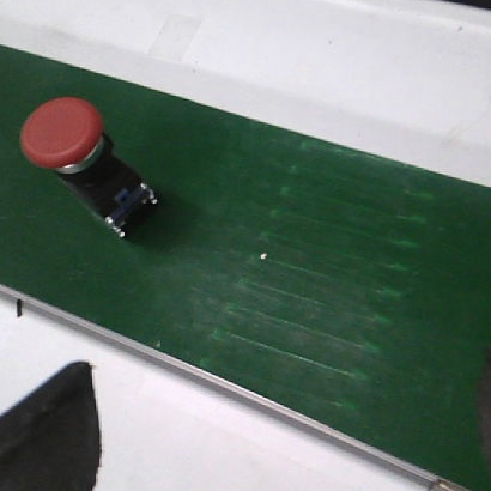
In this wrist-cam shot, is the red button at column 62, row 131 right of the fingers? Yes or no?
No
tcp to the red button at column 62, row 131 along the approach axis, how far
161 mm
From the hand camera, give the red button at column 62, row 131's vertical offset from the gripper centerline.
Up: 25 mm
